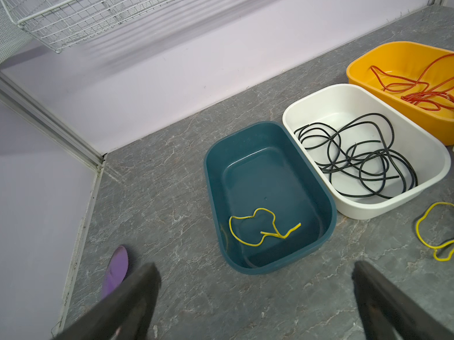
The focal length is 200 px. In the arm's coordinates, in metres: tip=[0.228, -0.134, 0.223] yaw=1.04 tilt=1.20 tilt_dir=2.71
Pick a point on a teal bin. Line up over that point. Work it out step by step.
Teal bin: pixel (260, 172)
Spot straight below the gripper: (291, 320)
Offset right in the picture: about -0.029 m
Offset up in the picture: about 0.224 m
Picture right, in the arm's axes = (cos(yaw), sin(yaw)) = (cos(1.04), sin(1.04)) = (0.506, 0.862)
Picture up, in the arm's axes = (-sin(yaw), cos(yaw)) = (-0.862, 0.506)
Move = offset right * picture right + offset up * picture up = -0.029 * (0.506, 0.862) + 0.224 * (-0.862, 0.506) = (-0.208, 0.088) m
Target = tip + move = (0.228, -0.134) + (-0.208, 0.088) = (0.020, -0.046) m
Distance to move = sqrt((-0.208)^2 + 0.088^2) = 0.226 m
Already lined up (within 0.02 m)? 0.226 >= 0.02, so no
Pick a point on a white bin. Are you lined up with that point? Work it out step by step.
White bin: pixel (336, 105)
Spot straight below the gripper: (291, 320)
Offset right in the picture: about 0.147 m
Offset up in the picture: about 0.342 m
Picture right, in the arm's axes = (cos(yaw), sin(yaw)) = (cos(1.04), sin(1.04)) = (0.506, 0.862)
Picture up, in the arm's axes = (-sin(yaw), cos(yaw)) = (-0.862, 0.506)
Move = offset right * picture right + offset up * picture up = 0.147 * (0.506, 0.862) + 0.342 * (-0.862, 0.506) = (-0.220, 0.300) m
Target = tip + move = (0.228, -0.134) + (-0.220, 0.300) = (0.008, 0.166) m
Distance to move = sqrt((-0.220)^2 + 0.300^2) = 0.372 m
Lined up (within 0.02 m)? 0.372 >= 0.02, so no
